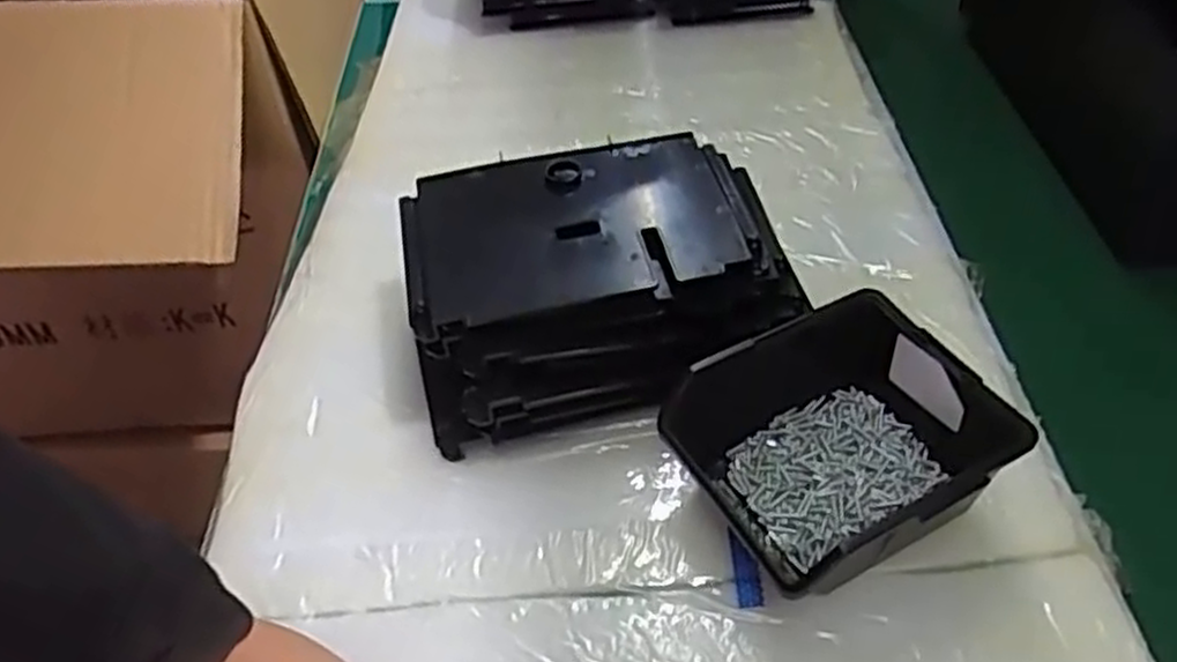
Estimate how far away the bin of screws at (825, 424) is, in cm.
43.2
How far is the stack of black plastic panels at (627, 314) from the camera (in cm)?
50.2
